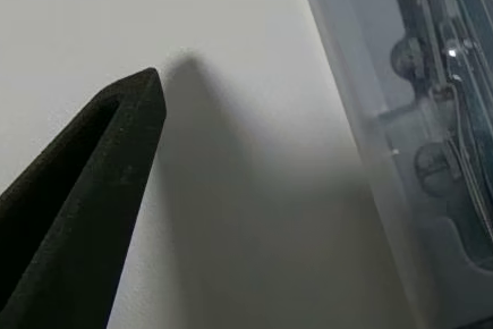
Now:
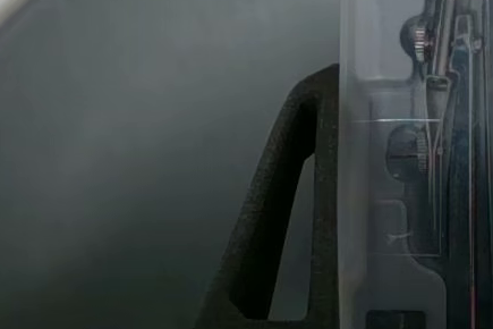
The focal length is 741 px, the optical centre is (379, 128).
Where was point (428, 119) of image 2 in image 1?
moved
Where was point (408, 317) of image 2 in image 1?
moved
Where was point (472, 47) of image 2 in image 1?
moved
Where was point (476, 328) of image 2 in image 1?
moved
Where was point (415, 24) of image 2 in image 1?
moved
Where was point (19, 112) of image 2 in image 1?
out of view
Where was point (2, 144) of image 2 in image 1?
out of view
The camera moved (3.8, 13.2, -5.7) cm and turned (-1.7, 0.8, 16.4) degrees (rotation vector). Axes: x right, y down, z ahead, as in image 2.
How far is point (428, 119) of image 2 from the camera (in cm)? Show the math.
Same point in image 1: it moved, so can't triangulate
Estimated depth ≈ 12.8 cm
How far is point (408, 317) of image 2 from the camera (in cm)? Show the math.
Same point in image 1: it moved, so can't triangulate
Estimated depth ≈ 12.4 cm
